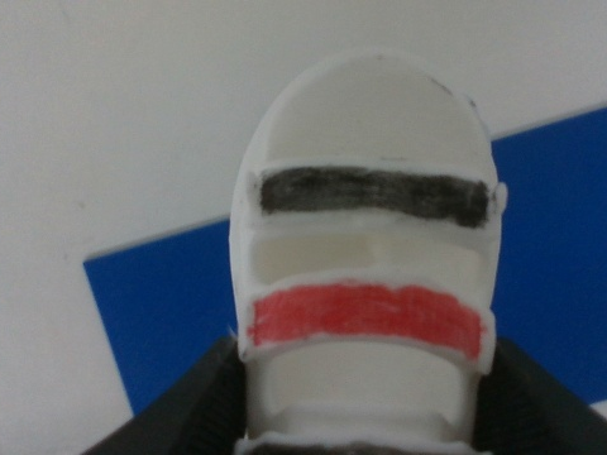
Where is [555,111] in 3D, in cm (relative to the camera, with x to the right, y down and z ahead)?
(8.6, -3.9, 19.3)

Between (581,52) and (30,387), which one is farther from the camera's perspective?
(30,387)

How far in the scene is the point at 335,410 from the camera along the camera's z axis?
0.341 feet

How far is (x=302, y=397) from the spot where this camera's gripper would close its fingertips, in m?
0.02

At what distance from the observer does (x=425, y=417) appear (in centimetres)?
10.5

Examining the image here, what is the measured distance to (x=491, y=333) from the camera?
17.5 cm

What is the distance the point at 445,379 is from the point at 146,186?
0.14m

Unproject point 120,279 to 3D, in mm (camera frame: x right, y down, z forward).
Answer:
(-66, 19, 210)

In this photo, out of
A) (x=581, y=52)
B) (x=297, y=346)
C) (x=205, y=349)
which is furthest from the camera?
(x=205, y=349)

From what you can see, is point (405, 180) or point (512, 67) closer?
point (405, 180)

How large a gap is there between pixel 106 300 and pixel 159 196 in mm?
43

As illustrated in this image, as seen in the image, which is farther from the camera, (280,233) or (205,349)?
(205,349)

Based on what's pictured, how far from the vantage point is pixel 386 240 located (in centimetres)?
11.2

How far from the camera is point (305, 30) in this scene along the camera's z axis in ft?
0.64

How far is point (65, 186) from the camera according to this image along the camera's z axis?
0.21 m

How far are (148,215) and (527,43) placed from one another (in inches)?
5.65

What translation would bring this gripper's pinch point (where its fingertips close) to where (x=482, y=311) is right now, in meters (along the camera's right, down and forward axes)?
(0.050, -0.002, 0.076)

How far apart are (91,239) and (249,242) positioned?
114 mm

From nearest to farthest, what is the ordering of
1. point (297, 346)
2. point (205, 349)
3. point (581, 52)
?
point (297, 346), point (581, 52), point (205, 349)

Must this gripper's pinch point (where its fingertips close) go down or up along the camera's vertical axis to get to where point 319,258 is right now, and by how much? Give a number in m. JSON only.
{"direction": "up", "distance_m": 0.025}

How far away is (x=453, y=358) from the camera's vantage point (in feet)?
0.35

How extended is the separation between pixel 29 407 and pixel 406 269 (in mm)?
174

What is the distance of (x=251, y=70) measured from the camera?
197mm

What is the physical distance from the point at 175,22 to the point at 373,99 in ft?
0.35

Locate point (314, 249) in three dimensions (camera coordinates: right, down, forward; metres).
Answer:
(0.002, 0.004, 0.112)

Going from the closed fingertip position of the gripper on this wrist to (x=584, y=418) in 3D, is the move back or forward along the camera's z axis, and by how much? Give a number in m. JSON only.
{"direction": "back", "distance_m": 0.034}

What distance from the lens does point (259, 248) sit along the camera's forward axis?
0.12 meters
